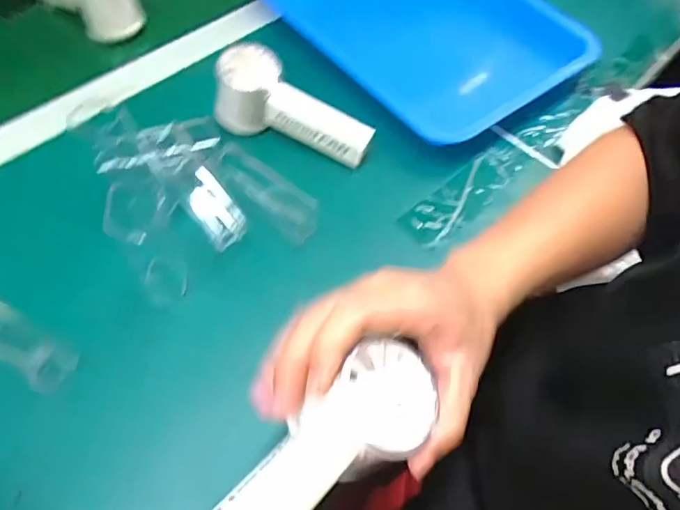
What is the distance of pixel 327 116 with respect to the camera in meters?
0.453

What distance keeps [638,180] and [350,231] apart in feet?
0.696

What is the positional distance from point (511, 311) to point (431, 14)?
0.479 m

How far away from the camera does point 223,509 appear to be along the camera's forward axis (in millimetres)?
198

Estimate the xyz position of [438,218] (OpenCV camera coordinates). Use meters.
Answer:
(0.088, -0.033, 0.453)

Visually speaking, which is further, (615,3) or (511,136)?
(615,3)

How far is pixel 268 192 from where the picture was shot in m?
0.410

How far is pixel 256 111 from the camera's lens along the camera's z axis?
18.06 inches

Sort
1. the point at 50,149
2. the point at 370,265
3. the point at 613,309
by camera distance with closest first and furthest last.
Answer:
the point at 613,309
the point at 370,265
the point at 50,149

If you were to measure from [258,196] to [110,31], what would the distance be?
29.8cm

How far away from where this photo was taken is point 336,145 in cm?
45.9

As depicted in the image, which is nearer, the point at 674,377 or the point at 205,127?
the point at 674,377

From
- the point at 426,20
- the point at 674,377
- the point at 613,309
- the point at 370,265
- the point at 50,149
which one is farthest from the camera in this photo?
the point at 426,20

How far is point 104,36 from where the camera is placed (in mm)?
549

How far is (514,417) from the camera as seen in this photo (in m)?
0.373

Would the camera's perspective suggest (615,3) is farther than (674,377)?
Yes

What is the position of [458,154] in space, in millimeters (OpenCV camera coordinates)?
(110, -94, 471)

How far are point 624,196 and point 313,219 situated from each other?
8.96 inches

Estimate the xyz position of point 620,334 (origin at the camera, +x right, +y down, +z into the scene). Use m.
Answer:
(0.147, 0.042, 0.265)

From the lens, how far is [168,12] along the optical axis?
1435mm

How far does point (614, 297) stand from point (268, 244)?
254mm

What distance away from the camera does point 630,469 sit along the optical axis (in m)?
0.230

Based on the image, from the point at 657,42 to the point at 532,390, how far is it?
507 mm
